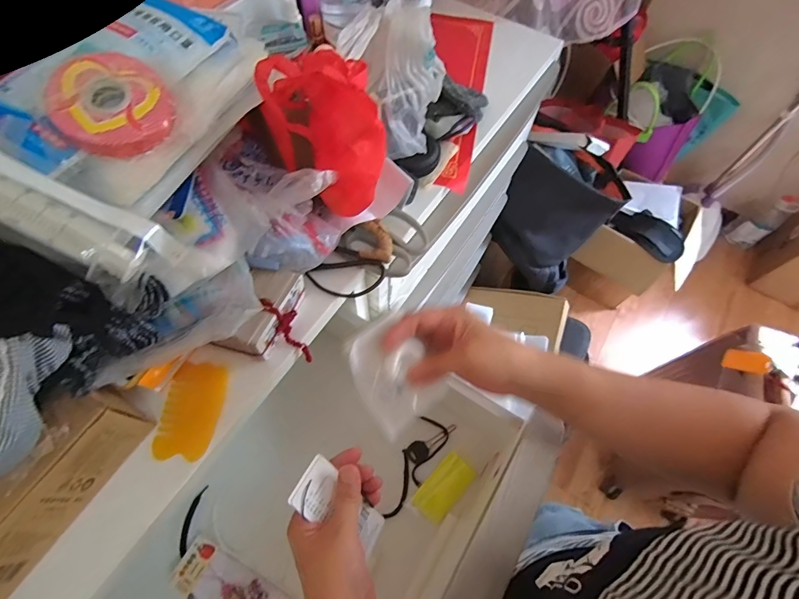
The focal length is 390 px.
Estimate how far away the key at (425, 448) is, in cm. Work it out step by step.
Opposite edges: (453, 424), (414, 464)
True size ≈ 7.6 cm
Apparent size = √((453 - 414)² + (464 - 424)²) = 56 px
Distance from the camera = focal length · true size / apparent size = 390 · 7.6 / 56 = 52.9 cm
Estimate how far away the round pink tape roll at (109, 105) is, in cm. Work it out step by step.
Opposite edges: (43, 107), (176, 107)
True size ≈ 9.9 cm
Apparent size = 176 - 43 = 133 px
Distance from the camera = focal length · true size / apparent size = 390 · 9.9 / 133 = 29.0 cm
